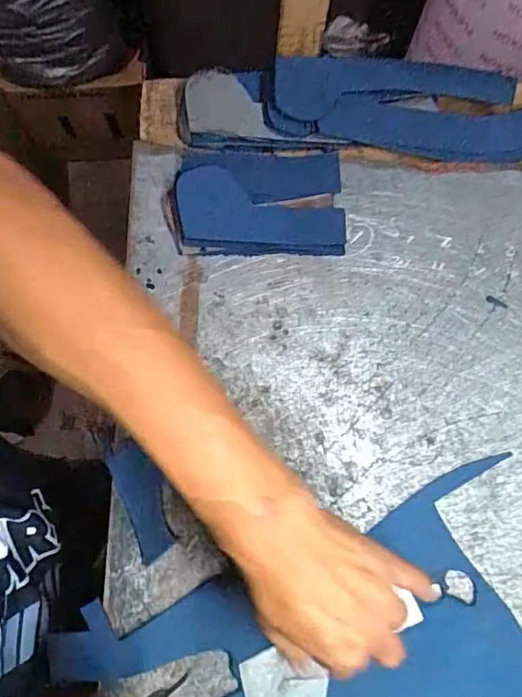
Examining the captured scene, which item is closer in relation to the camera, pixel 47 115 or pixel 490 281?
pixel 490 281

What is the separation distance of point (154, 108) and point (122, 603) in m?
0.42

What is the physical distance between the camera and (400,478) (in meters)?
0.42

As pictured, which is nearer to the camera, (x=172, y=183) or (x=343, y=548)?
(x=343, y=548)

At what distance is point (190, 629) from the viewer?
0.38 m

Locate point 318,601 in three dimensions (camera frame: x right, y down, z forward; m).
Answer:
(0.031, 0.140, 0.294)

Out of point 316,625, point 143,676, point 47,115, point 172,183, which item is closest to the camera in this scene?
point 316,625

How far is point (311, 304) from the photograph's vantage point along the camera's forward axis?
1.480 feet

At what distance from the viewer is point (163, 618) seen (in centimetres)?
37.5

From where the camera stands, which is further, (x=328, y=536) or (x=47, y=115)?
(x=47, y=115)

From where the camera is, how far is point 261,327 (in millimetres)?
442

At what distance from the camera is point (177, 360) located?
0.27 m

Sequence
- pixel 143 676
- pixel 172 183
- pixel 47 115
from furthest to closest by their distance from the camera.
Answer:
pixel 47 115
pixel 172 183
pixel 143 676

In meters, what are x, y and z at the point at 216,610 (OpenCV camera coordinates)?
(-0.033, 0.189, 0.380)

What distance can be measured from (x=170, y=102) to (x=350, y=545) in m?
0.40

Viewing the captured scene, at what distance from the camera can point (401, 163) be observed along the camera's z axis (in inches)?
19.12

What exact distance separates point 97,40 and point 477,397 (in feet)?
3.57

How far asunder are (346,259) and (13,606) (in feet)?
1.28

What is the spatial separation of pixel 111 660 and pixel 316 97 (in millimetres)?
469

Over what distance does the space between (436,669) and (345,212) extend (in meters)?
0.36

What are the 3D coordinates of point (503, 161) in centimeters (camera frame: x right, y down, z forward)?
(21.5, -16.6, 49.6)

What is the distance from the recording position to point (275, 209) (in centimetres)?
46.0

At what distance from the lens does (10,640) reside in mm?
395
